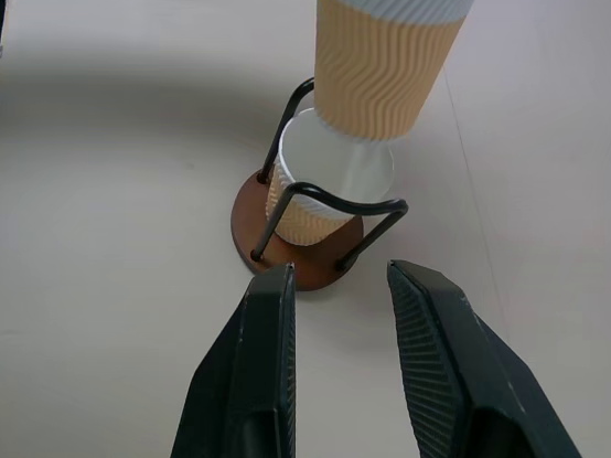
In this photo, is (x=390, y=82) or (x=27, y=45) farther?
(x=27, y=45)

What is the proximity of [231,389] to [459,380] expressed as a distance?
0.033 m

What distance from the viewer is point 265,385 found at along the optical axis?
0.206ft

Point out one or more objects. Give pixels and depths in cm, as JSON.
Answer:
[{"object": "holder", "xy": [250, 217], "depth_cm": 31.0}]

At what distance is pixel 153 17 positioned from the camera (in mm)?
367

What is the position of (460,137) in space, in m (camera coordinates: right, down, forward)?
(0.142, -0.084, 0.399)

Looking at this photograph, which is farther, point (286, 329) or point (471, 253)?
point (471, 253)

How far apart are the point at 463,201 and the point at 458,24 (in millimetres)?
233

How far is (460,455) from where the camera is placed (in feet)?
0.209

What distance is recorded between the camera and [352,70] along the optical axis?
0.581ft

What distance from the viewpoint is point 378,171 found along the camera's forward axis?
247 mm

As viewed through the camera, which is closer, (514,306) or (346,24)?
(346,24)

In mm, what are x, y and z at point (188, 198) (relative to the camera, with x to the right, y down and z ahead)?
(-87, -23, 320)

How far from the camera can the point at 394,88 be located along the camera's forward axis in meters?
0.181

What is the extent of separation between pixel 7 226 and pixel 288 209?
0.190 m

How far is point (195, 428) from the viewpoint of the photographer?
6.0cm

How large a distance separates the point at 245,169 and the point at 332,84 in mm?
160

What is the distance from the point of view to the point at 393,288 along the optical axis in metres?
0.099
